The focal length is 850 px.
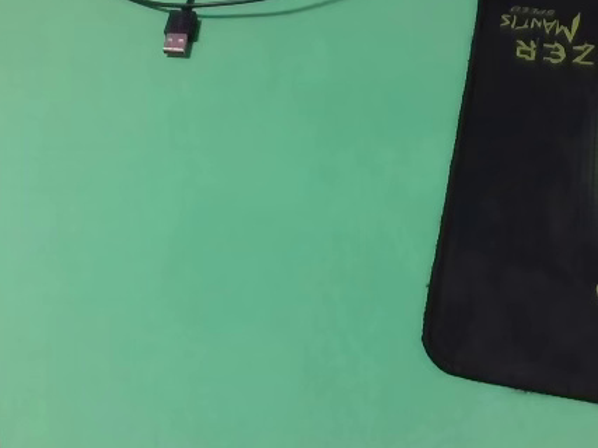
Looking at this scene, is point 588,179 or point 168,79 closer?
point 588,179

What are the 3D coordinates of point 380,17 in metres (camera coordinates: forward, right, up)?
(0.471, 0.045, 0.115)

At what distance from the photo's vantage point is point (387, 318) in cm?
37.6

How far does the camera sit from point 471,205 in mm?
402

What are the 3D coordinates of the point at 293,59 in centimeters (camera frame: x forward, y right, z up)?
(45.8, -0.3, 8.9)

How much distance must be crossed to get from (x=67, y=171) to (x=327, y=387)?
0.173 meters

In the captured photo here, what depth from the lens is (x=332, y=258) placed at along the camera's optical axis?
1.292 feet

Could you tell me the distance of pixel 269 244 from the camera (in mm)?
399

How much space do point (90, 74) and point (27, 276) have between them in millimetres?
122

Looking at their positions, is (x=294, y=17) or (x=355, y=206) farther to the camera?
(x=294, y=17)

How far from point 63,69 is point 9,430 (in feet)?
0.654

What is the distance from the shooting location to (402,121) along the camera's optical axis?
1.422ft

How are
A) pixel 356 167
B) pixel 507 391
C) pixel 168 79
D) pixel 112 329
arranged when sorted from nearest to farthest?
pixel 507 391 → pixel 112 329 → pixel 356 167 → pixel 168 79

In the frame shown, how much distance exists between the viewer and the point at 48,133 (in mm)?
442

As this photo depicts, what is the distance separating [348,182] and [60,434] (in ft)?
0.568

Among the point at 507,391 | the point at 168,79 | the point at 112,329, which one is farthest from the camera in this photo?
the point at 168,79

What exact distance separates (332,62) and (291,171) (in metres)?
0.074

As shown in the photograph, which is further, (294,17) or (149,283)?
(294,17)

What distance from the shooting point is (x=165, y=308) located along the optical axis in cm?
38.5

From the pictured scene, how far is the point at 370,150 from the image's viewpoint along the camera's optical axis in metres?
0.425

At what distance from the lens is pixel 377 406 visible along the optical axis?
14.03 inches

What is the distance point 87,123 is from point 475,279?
21.3cm

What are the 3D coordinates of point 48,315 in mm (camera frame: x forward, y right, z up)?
(387, -113, -41)
